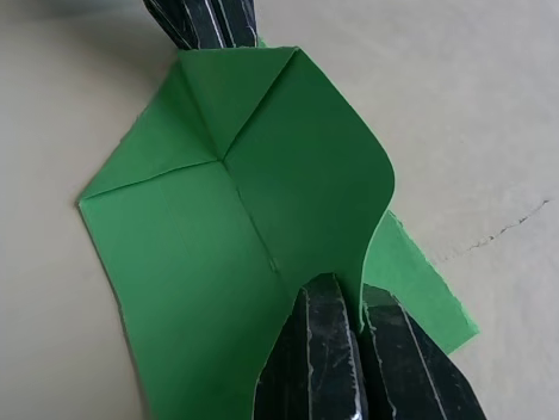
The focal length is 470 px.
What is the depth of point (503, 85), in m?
0.145
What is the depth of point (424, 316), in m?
0.106
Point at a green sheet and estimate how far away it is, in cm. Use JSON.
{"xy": [246, 187], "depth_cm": 12.6}
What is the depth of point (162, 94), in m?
0.141
